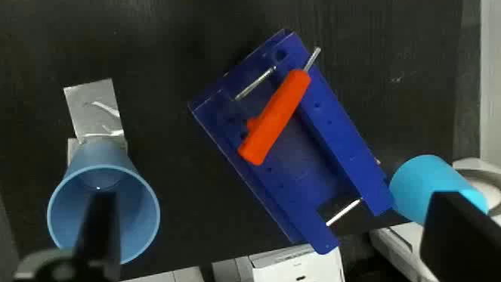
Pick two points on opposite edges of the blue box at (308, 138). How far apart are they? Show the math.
Real span ≈ 12.2 cm
Opposite edges: (247, 185), (344, 112)
Span in pixels = √((344 - 247)² + (185 - 112)²) = 121 px
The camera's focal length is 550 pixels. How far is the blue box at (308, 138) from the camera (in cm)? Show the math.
Distance from the camera = focal length · real span / span in pixels = 550 · 12.2 / 121 = 55.5 cm
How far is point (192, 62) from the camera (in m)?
0.555
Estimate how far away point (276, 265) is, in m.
0.873
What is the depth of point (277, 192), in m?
0.580
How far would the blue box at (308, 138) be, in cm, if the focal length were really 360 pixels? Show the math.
Distance from the camera = focal length · real span / span in pixels = 360 · 12.2 / 121 = 36.3 cm
